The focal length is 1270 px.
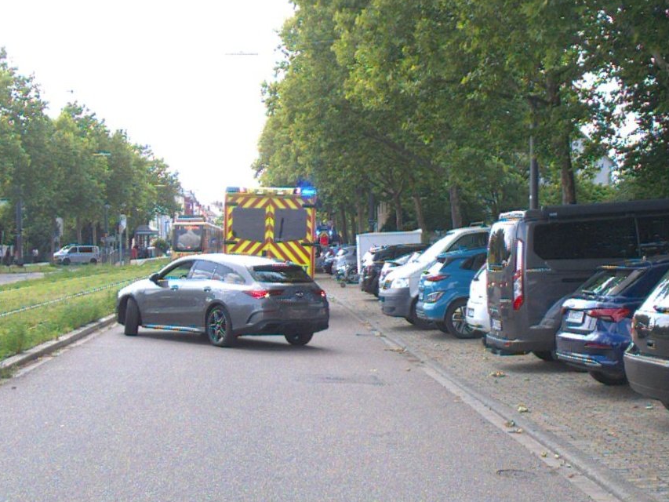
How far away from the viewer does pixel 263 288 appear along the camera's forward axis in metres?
20.0

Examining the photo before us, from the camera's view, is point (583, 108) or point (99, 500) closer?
point (99, 500)

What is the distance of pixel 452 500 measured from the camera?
26.4 ft

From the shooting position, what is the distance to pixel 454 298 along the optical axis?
2261 centimetres

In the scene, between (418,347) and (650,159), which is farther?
(650,159)

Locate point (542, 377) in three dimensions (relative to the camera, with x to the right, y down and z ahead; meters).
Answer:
(2.54, 1.47, 15.48)

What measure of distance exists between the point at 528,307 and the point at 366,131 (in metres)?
46.4

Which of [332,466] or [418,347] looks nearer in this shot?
[332,466]

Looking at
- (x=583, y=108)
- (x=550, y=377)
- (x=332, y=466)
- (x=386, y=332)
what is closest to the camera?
(x=332, y=466)

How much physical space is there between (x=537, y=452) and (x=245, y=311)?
10.5 meters

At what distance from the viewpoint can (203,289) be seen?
68.3 ft

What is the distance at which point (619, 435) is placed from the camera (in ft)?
34.7

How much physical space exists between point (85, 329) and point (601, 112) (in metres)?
18.6

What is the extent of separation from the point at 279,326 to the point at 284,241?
31.9ft

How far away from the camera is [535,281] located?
16259mm

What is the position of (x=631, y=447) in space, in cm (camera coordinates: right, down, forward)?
(233, 147, 994)

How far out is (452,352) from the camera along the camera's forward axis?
19.5m

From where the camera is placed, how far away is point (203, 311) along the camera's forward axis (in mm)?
20953

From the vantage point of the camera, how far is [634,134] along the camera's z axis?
127 feet

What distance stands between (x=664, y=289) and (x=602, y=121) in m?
25.9

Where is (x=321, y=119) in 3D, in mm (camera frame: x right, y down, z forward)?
(-627, -5738, 57947)

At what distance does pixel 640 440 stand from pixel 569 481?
171 centimetres

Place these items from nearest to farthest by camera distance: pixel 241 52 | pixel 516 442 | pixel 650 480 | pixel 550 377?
pixel 650 480 → pixel 516 442 → pixel 550 377 → pixel 241 52
